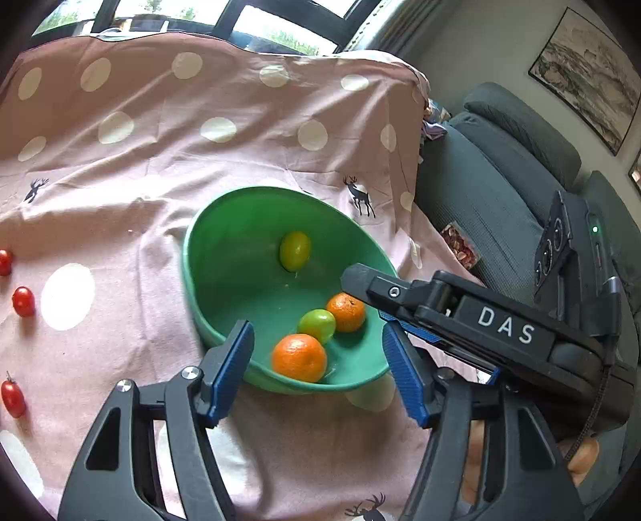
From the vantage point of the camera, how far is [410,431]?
20.9cm

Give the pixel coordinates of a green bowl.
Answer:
[192, 257]

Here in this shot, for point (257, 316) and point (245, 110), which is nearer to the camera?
point (257, 316)

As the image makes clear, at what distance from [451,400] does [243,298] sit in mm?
210

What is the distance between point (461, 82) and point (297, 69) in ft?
3.04

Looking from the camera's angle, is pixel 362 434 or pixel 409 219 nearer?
pixel 362 434

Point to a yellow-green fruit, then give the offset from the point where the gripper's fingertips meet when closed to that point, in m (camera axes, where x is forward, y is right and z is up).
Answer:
(295, 251), offset (0.143, -0.028, 0.048)

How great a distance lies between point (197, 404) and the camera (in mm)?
63

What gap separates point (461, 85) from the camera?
818mm

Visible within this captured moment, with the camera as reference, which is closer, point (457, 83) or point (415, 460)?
point (415, 460)

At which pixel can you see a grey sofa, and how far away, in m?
(501, 180), 0.616 m

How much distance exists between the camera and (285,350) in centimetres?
18.3

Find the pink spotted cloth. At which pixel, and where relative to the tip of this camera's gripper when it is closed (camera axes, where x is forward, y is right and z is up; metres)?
[160, 160], offset (0.163, -0.245, 0.190)

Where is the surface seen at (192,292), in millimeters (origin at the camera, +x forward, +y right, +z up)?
(129, -75, -17)

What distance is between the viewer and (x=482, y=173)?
0.62 metres

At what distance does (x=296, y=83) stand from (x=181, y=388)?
595 millimetres

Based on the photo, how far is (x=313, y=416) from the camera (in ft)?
0.60

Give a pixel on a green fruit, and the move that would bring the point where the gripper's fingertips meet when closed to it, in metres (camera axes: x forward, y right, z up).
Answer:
(317,325), offset (0.081, -0.003, -0.020)

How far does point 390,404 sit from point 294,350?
13.2 cm

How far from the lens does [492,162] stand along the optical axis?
25.77 inches

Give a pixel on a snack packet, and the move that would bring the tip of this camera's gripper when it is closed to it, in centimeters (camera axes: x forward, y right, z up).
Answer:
(461, 247), offset (41.6, 35.1, 7.4)

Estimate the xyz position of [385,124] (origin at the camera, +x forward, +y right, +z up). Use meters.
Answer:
(0.505, 0.151, 0.328)

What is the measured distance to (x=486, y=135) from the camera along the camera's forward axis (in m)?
0.68
